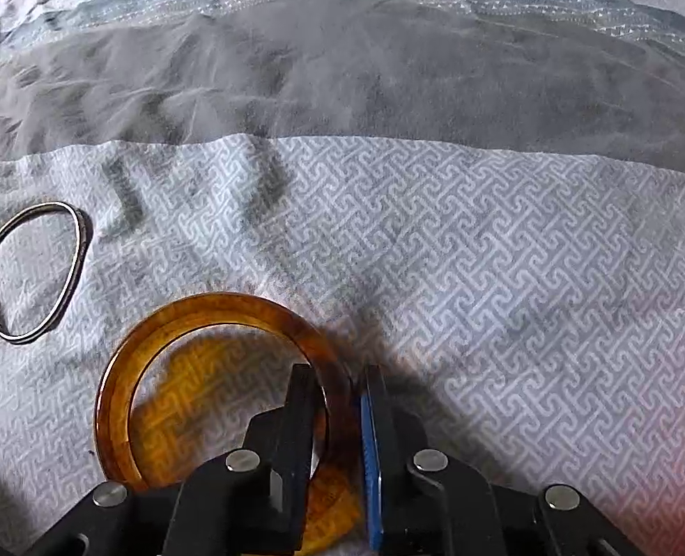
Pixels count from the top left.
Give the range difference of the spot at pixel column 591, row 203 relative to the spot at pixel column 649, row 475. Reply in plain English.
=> Along the depth axis, the spot at pixel column 591, row 203 lies beyond the spot at pixel column 649, row 475 by 0.044 m.
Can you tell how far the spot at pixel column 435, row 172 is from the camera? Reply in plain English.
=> The spot at pixel column 435, row 172 appears at a camera distance of 0.149 m.
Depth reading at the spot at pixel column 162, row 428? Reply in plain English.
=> From the lens, the spot at pixel column 162, row 428 is about 0.114 m away.
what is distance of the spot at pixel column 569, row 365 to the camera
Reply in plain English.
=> The z-distance from the camera to the spot at pixel column 569, row 365 is 0.111 m.
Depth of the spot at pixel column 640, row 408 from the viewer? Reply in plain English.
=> The distance between the lens and the spot at pixel column 640, row 408 is 0.102 m.
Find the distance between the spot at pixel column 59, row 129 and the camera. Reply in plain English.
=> The estimated depth of the spot at pixel column 59, row 129 from the camera is 0.191 m.
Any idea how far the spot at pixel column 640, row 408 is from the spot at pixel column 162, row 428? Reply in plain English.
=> Measured in 3D, the distance from the spot at pixel column 640, row 408 to the spot at pixel column 162, row 428 is 0.142 m.
